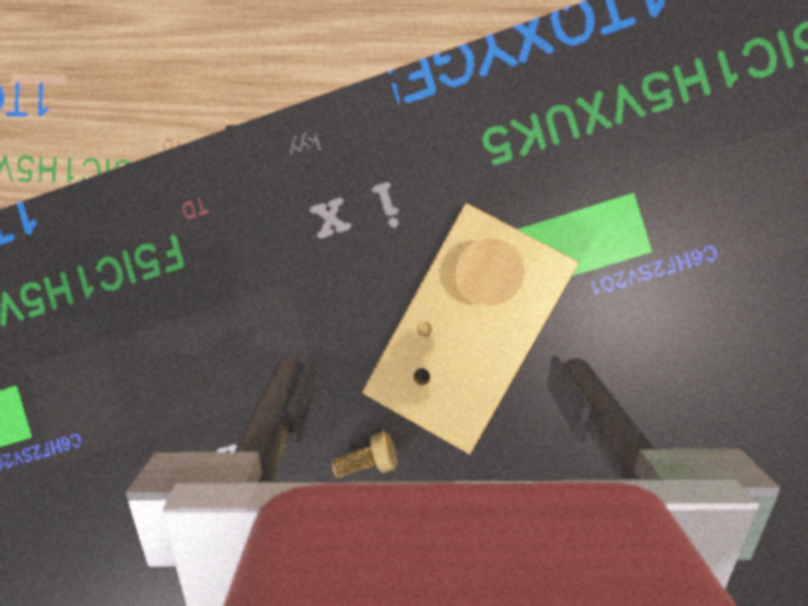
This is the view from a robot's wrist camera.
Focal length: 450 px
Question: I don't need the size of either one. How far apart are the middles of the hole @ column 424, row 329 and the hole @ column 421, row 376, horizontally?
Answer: 2.4 cm

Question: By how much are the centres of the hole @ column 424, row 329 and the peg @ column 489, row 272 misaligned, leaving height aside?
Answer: 4.1 cm

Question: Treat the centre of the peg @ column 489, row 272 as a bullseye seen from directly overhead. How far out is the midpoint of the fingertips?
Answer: 4.0 cm

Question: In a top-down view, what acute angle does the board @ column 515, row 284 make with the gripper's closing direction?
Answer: 61°

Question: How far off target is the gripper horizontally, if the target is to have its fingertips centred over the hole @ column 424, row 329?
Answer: 0.8 cm

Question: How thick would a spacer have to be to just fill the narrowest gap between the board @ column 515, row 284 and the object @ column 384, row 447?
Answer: 1.3 cm

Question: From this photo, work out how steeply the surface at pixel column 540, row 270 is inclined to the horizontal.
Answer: 0°

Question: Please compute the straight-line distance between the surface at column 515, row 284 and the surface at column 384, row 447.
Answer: 10.1 cm

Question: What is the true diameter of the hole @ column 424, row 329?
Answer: 0.8 cm

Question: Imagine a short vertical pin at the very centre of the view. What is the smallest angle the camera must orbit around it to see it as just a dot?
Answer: 5°

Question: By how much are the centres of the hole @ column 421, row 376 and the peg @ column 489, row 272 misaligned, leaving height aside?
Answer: 6.1 cm

